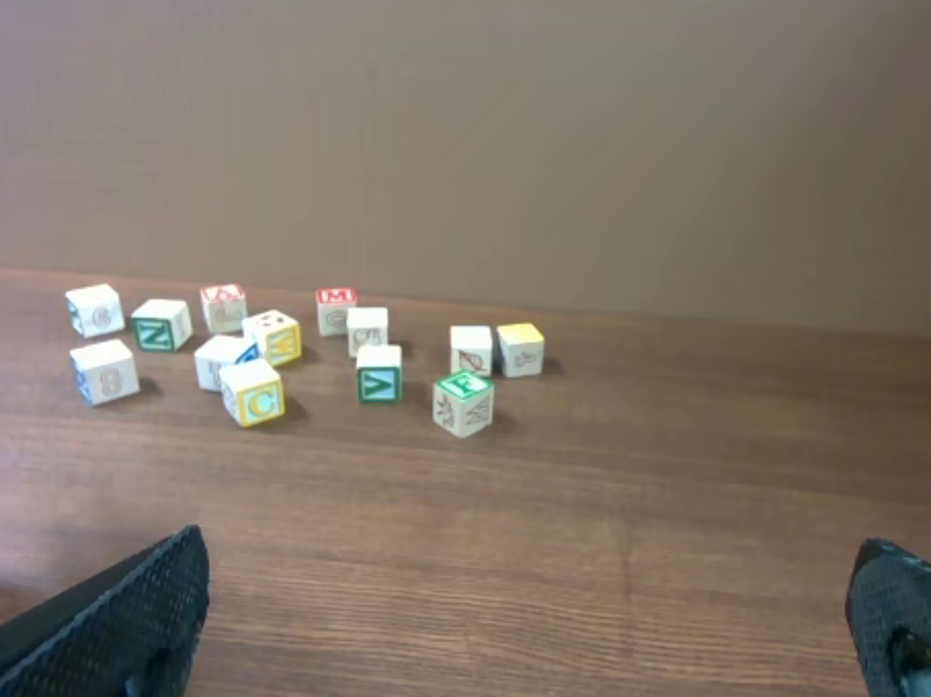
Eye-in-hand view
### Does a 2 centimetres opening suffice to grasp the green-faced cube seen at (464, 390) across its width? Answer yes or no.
no

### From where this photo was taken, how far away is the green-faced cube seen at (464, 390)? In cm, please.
The camera is 43.4 centimetres from the green-faced cube seen at (464, 390).

